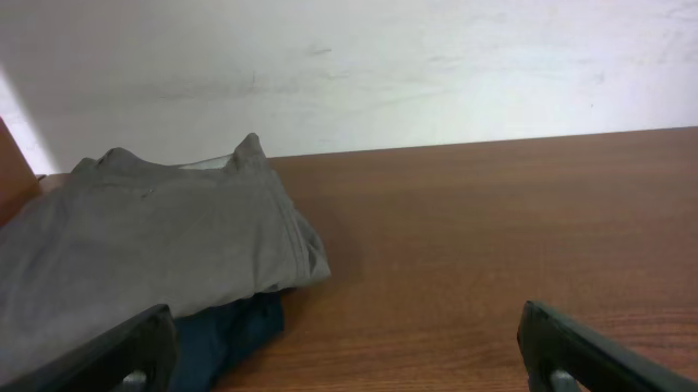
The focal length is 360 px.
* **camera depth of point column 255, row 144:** 432 millimeters
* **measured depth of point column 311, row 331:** 300 millimeters
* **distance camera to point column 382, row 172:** 546 millimeters
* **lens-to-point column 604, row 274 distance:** 330 millimeters
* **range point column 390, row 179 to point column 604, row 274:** 284 millimeters
